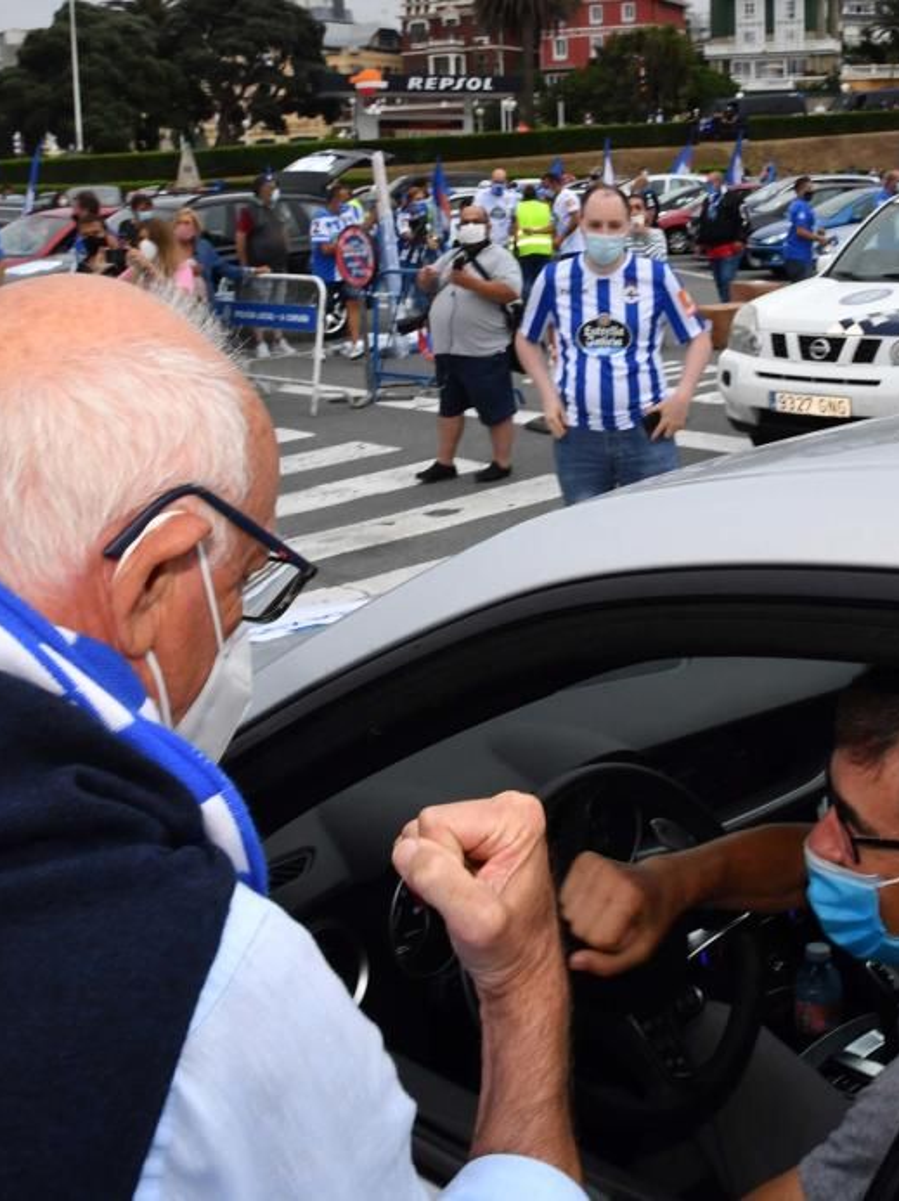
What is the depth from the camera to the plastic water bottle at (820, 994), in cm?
257.6
